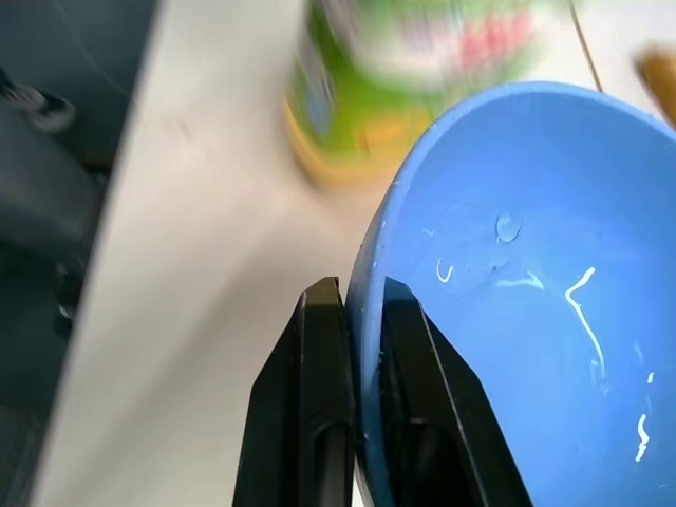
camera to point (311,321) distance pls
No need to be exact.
7 cm

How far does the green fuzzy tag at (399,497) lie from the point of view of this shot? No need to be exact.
I don't see any green fuzzy tag in this image.

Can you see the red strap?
no

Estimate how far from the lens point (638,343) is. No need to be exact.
15 cm

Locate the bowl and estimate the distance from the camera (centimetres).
(529,285), 15 cm

